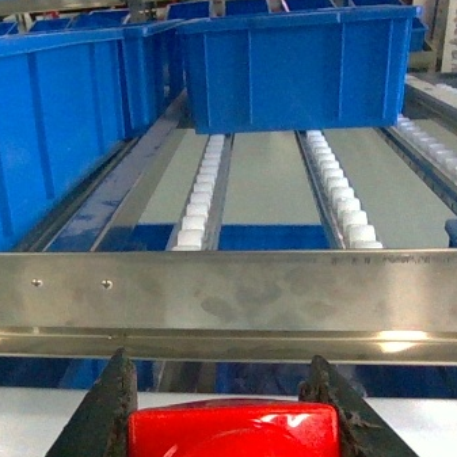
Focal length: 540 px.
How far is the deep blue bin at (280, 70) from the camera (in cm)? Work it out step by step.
Actual size ≈ 32.2 cm
Endpoints: (185, 75), (406, 65)
Size in the image = sqrt((406 - 185)^2 + (75 - 65)^2) = 221 px
Depth = focal length * actual size / size in the image = 540 * 32.2 / 221 = 78.7 cm
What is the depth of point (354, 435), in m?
0.074
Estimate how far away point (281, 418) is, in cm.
7.6
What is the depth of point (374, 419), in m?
0.078
